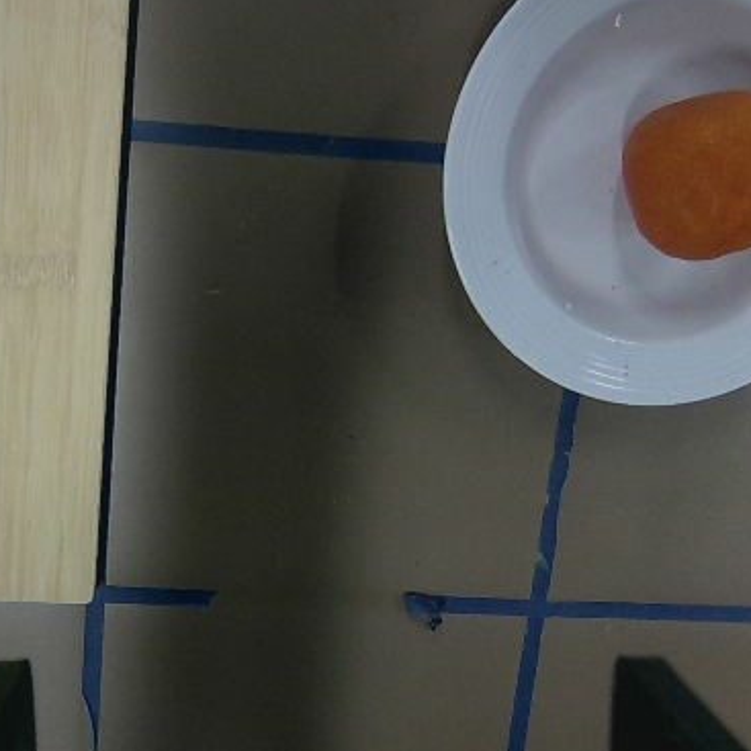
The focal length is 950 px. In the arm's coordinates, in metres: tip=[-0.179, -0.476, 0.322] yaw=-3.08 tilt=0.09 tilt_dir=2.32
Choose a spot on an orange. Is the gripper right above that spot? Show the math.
Orange: pixel (711, 177)
Spot straight below the gripper: (227, 344)
Gap right in the picture ≈ 0.208 m
Gap up in the picture ≈ 0.082 m
Picture right, in the arm's axes = (cos(yaw), sin(yaw)) = (cos(-3.08), sin(-3.08)) = (-0.998, -0.062)
Picture up, in the arm's axes = (-sin(yaw), cos(yaw)) = (0.062, -0.998)
Move = gap right × picture right + gap up × picture up = 0.208 × (-0.998, -0.062) + 0.082 × (0.062, -0.998) = (-0.202, -0.095) m
Goal = tip + move = (-0.179, -0.476) + (-0.202, -0.095) = (-0.381, -0.571) m
Length of the move = √((-0.202)² + (-0.095)²) = 0.223 m
Lined up (within 0.02 m)? 0.223 ≥ 0.02, so no
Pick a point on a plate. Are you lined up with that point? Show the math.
Plate: pixel (682, 7)
Spot straight below the gripper: (227, 344)
Gap right in the picture ≈ 0.211 m
Gap up in the picture ≈ 0.159 m
Picture right, in the arm's axes = (cos(yaw), sin(yaw)) = (cos(-3.08), sin(-3.08)) = (-0.998, -0.062)
Picture up, in the arm's axes = (-sin(yaw), cos(yaw)) = (0.062, -0.998)
Move = gap right × picture right + gap up × picture up = 0.211 × (-0.998, -0.062) + 0.159 × (0.062, -0.998) = (-0.201, -0.172) m
Goal = tip + move = (-0.179, -0.476) + (-0.201, -0.172) = (-0.380, -0.648) m
Length of the move = √((-0.201)² + (-0.172)²) = 0.265 m
Lined up (within 0.02 m)? 0.265 ≥ 0.02, so no
